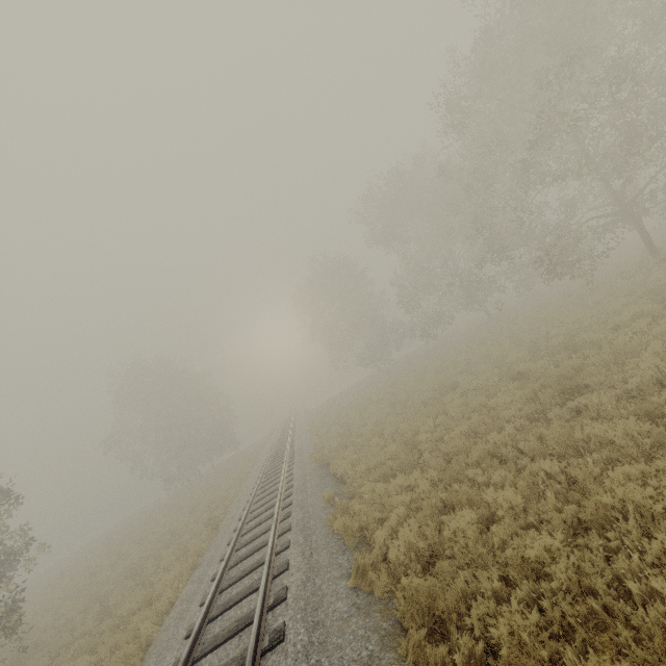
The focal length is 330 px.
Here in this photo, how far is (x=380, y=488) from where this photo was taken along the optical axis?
9.34m

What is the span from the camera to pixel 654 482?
15.1 ft

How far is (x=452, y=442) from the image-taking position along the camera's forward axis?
368 inches

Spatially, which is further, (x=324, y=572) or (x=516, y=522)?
(x=324, y=572)

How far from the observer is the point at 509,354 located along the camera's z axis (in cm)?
1612

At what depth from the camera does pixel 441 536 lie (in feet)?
20.4

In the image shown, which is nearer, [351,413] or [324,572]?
[324,572]

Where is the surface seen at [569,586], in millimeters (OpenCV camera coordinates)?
(2991, 3201, 4207)

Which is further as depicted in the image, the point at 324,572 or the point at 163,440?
the point at 163,440

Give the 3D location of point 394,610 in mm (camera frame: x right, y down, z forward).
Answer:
(992, 4444, 5336)

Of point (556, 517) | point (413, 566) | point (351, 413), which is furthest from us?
point (351, 413)

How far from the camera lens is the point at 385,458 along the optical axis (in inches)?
457

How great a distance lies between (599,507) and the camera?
4809 mm

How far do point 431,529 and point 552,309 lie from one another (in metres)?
18.6

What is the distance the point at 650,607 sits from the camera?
3.40 metres

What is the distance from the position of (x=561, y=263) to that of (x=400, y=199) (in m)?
15.5

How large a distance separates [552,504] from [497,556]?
1301mm

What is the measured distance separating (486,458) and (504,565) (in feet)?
10.9

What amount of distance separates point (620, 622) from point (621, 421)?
329 centimetres

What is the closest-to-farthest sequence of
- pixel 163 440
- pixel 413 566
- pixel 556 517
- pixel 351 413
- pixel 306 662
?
pixel 306 662, pixel 556 517, pixel 413 566, pixel 351 413, pixel 163 440
